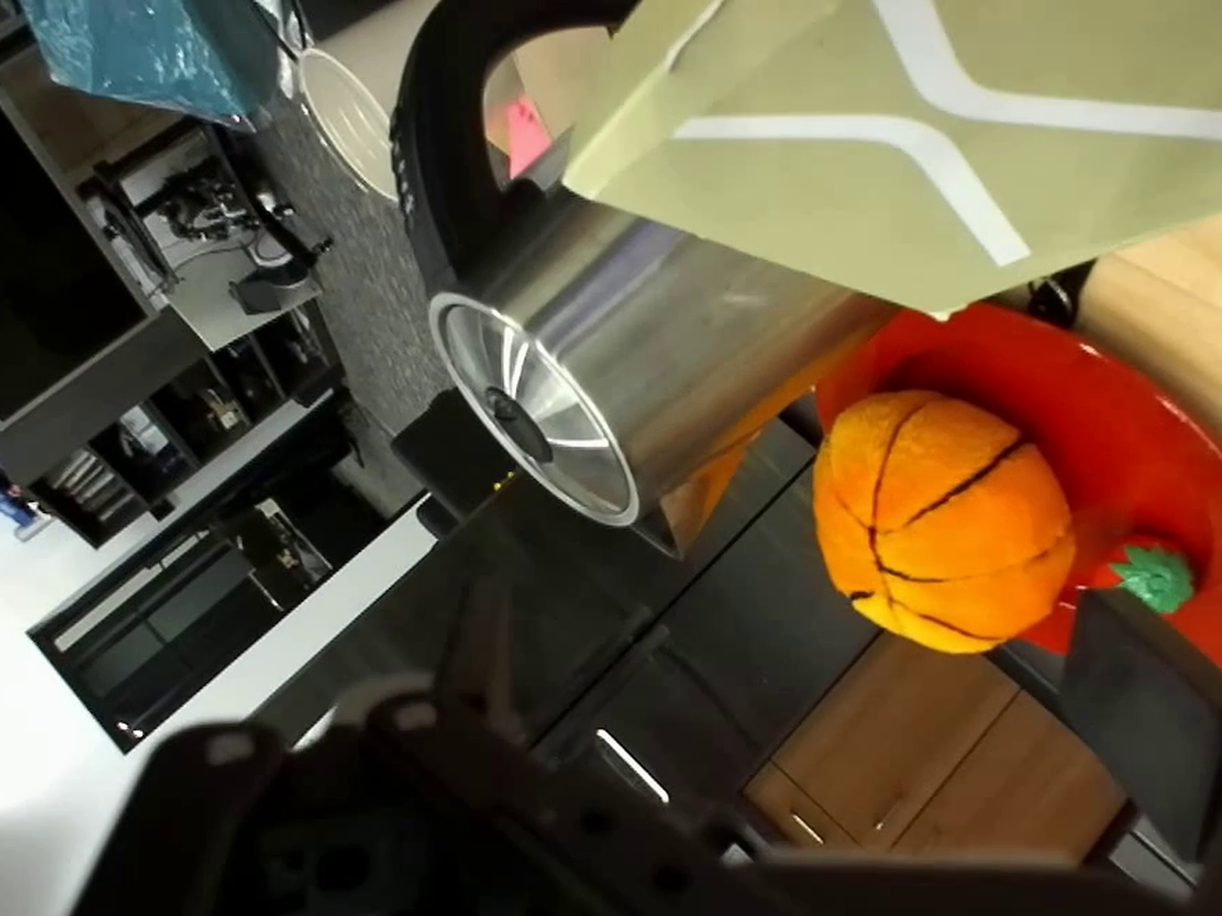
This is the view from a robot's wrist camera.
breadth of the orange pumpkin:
136 mm
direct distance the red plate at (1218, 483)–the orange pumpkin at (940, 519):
119 mm
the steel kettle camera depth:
363 mm
